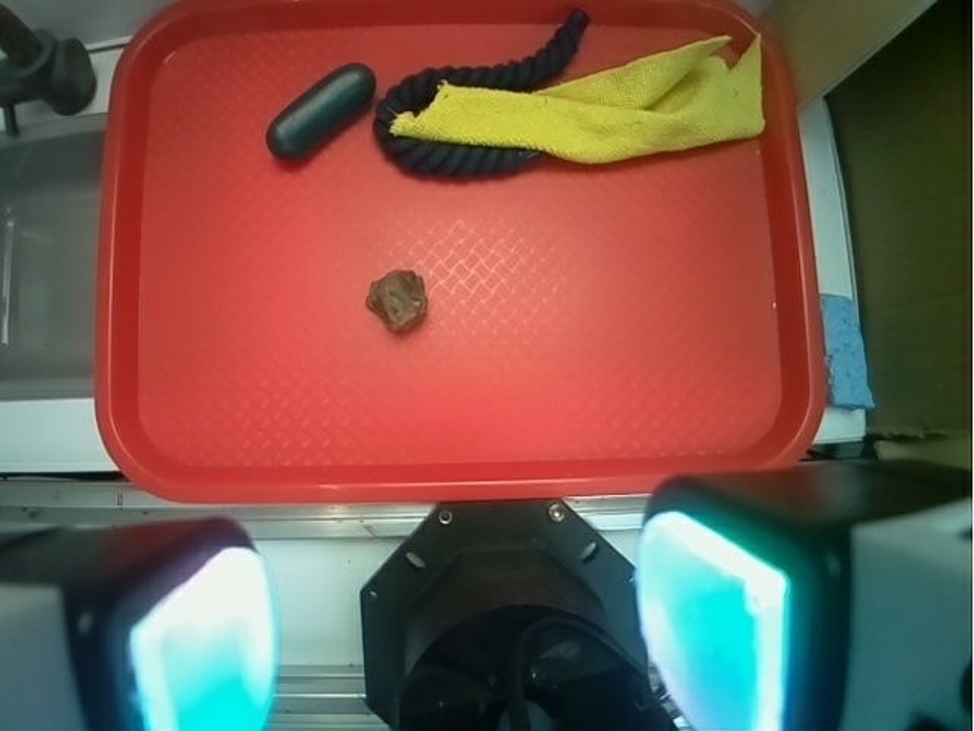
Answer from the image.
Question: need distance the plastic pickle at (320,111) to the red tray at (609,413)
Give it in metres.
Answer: 0.238

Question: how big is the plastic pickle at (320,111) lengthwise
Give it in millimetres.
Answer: 74

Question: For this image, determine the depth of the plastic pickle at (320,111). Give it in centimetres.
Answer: 27.8

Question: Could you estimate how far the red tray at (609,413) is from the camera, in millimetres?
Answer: 287

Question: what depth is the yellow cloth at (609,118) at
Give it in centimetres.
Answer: 27.6

